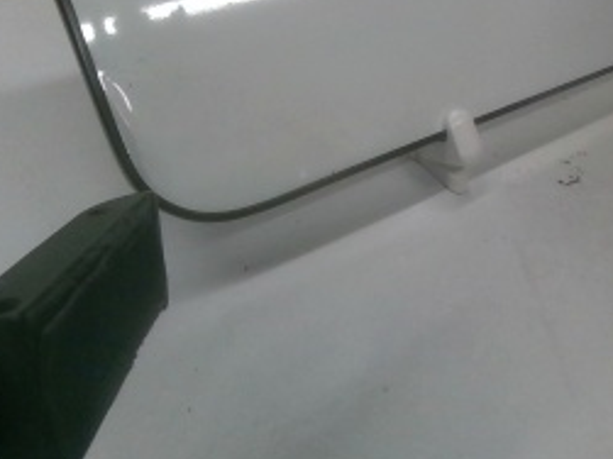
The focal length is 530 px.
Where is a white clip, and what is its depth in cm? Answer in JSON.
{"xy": [445, 157], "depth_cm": 22.3}
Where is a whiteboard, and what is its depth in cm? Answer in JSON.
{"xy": [296, 18], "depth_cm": 18.7}
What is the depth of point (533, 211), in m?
0.226
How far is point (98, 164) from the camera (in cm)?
22.8
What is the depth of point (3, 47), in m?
0.287
